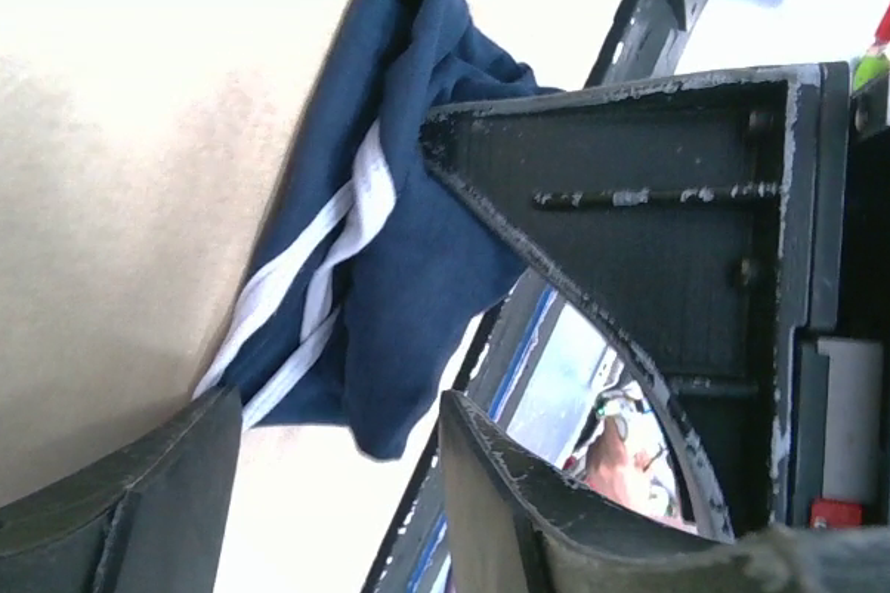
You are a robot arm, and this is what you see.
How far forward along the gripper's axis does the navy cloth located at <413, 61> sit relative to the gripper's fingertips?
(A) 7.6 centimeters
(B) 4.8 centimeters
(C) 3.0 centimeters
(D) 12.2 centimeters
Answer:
(B) 4.8 centimeters
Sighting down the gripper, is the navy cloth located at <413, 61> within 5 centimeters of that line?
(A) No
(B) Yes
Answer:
(A) No
